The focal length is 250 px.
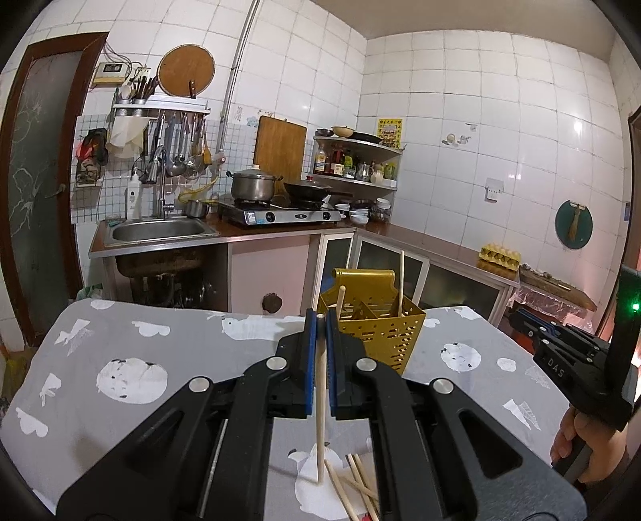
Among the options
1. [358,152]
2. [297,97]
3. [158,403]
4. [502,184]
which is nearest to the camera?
[158,403]

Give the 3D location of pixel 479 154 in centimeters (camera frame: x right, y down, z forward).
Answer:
(119.6, -75.9, 146.4)

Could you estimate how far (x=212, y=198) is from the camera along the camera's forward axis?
1438mm

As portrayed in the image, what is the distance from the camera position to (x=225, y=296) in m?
1.137

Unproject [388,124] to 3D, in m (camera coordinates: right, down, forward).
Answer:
(0.617, -1.183, 1.952)

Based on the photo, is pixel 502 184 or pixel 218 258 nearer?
pixel 218 258

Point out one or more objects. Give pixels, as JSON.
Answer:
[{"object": "chopstick", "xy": [321, 401]}]

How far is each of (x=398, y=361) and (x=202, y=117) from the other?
1.516 m

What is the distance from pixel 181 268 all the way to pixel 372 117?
2.062 metres

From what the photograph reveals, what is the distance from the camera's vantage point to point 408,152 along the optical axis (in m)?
1.883

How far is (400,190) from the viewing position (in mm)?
1992

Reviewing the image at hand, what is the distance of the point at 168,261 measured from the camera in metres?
0.910

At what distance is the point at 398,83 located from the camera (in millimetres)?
1795

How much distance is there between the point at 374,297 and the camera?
39.6 centimetres

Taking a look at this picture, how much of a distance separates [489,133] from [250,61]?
1.792 meters

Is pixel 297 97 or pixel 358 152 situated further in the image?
pixel 358 152

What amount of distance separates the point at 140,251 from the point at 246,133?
3.612 ft

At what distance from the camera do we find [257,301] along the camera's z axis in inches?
51.38
